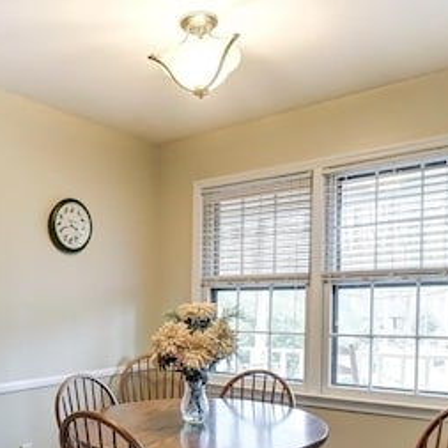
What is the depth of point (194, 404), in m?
2.316
